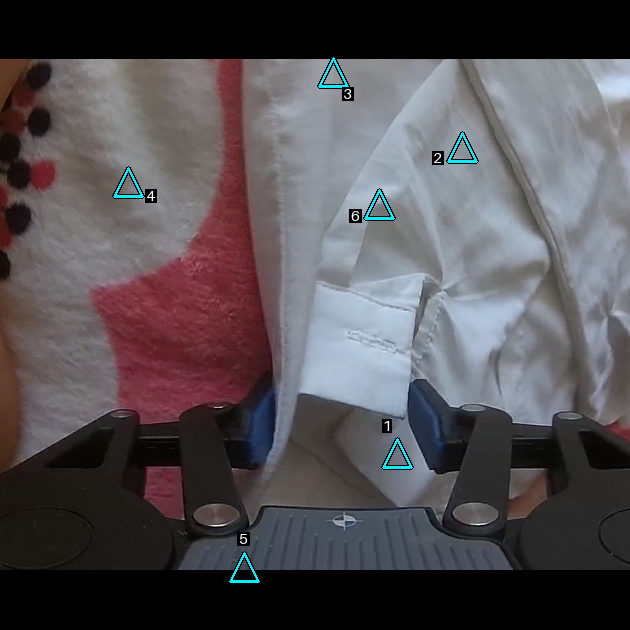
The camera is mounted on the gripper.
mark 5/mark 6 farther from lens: Mark 6.
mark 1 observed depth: 0.18 metres.
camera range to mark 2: 0.19 metres.
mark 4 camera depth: 0.13 metres.
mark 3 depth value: 0.15 metres.
